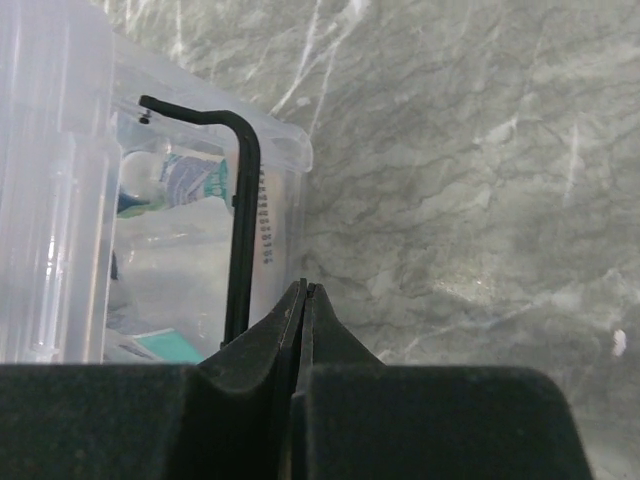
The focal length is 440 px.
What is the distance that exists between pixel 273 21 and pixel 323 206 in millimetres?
120

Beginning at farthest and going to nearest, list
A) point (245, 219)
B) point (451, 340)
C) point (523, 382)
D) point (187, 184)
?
point (187, 184), point (451, 340), point (245, 219), point (523, 382)

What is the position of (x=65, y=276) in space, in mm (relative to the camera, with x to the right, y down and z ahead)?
(-65, 9, 111)

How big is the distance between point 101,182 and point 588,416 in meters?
0.165

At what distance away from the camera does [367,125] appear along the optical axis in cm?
20.4

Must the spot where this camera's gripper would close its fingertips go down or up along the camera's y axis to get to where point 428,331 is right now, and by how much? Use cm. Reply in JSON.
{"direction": "down", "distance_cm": 1.9}

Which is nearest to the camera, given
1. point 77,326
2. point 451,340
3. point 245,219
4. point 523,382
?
point 523,382

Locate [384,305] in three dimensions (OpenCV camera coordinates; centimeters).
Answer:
(2.8, 2.8, 18.8)

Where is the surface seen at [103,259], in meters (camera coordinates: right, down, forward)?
(-0.058, 0.005, 0.116)

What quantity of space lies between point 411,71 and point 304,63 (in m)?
0.066

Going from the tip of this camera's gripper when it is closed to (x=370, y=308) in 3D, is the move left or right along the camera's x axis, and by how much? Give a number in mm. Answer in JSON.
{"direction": "right", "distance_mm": 27}

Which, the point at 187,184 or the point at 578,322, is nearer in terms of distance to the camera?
the point at 578,322

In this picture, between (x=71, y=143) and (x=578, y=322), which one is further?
(x=578, y=322)

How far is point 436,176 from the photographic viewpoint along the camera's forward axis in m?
0.180

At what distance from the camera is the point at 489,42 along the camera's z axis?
6.79 inches

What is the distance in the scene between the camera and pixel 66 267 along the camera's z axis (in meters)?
0.111

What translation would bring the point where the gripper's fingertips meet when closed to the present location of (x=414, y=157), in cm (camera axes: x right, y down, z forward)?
(4.5, -5.4, 3.8)

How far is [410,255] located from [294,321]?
0.090 m

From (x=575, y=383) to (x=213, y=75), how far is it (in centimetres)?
25.8

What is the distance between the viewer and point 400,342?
0.596 feet

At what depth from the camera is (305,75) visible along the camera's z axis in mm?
231

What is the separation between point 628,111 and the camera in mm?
142

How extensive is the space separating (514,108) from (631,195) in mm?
51

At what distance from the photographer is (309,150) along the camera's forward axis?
22.2 centimetres

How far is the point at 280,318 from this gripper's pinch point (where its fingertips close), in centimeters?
4.2

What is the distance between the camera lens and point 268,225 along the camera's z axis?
0.205 meters

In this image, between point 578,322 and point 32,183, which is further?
point 578,322
